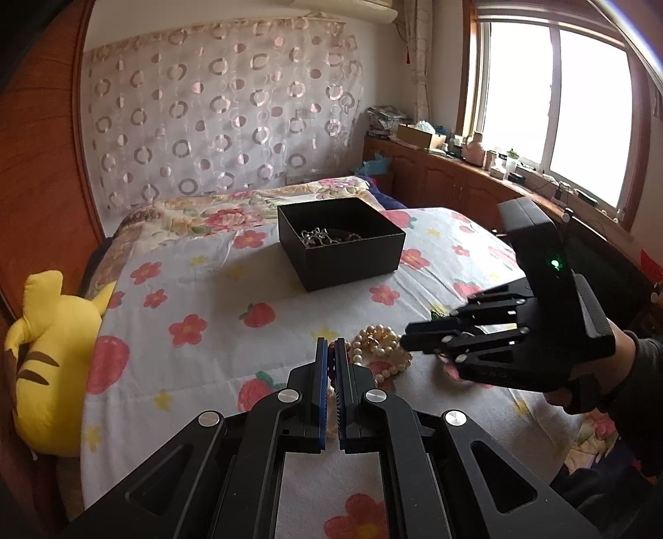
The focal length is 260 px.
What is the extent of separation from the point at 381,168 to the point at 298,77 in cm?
103.1

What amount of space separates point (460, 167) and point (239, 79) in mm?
1702

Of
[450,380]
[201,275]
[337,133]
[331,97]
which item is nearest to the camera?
[450,380]

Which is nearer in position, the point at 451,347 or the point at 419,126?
the point at 451,347

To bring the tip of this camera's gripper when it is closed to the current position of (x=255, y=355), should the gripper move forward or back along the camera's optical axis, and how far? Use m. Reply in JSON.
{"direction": "forward", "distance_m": 0.088}

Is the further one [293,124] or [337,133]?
[337,133]

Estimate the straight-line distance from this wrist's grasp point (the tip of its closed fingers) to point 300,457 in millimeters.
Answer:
95

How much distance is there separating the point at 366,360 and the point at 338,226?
235mm

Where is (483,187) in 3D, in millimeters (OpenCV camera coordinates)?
(899, -559, 1231)

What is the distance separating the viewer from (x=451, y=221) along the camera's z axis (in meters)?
0.485

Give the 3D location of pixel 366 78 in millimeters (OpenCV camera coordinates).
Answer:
(316, -1806, 1721)

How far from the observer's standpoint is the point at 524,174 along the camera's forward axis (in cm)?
121.3

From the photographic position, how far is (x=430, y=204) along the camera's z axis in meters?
1.667

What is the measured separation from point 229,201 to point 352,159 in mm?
1386

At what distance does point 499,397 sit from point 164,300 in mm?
382

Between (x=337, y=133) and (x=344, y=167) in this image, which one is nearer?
(x=337, y=133)

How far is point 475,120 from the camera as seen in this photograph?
153.5 centimetres

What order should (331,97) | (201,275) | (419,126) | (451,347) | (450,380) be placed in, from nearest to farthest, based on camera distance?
(451,347) < (450,380) < (201,275) < (419,126) < (331,97)

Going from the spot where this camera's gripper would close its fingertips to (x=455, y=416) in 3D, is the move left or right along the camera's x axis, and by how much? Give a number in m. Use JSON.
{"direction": "right", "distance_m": 0.038}

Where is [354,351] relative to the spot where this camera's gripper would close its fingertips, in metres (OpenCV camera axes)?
(0.021, 0.028, 0.094)

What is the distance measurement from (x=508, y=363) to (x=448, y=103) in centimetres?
228.8

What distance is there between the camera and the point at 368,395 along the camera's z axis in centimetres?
7.6

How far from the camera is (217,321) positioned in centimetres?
24.8

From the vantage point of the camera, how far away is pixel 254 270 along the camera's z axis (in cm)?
31.9

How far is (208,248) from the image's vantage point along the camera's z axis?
356 mm

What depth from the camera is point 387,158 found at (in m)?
1.866

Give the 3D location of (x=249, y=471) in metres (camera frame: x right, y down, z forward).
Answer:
(-0.019, 0.044, 0.046)
